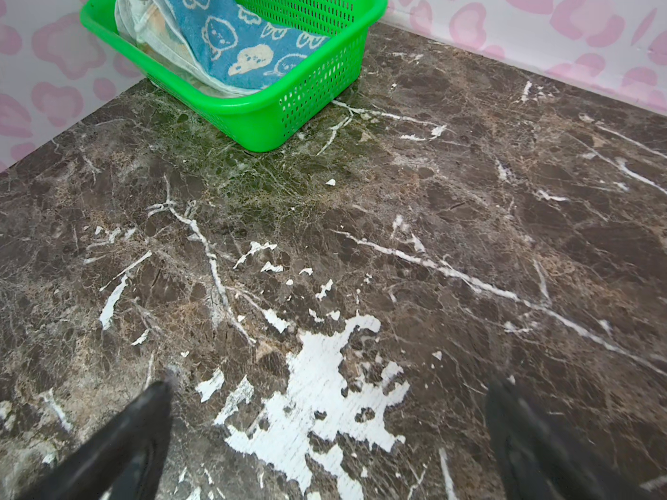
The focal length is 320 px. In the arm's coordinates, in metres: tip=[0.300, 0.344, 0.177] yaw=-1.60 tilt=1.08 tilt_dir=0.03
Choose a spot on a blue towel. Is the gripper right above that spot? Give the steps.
Blue towel: pixel (246, 51)
Going straight down, the gripper lands at: (352, 431)
Error right in the image ≈ -0.118 m
Error up in the image ≈ 0.409 m
Image right, in the arm's axes = (cos(yaw), sin(yaw)) = (cos(-1.60), sin(-1.60)) = (-0.029, -1.000)
Image up, in the arm's axes = (-sin(yaw), cos(yaw)) = (1.000, -0.029)
Move = error right * image right + error up * image up = -0.118 * (-0.029, -1.000) + 0.409 * (1.000, -0.029) = (0.412, 0.106) m
Target = tip + move = (0.300, 0.344) + (0.412, 0.106) = (0.712, 0.450) m
Distance to move = sqrt(0.412^2 + 0.106^2) = 0.425 m
Lined up (within 0.02 m)? 0.425 >= 0.02, so no
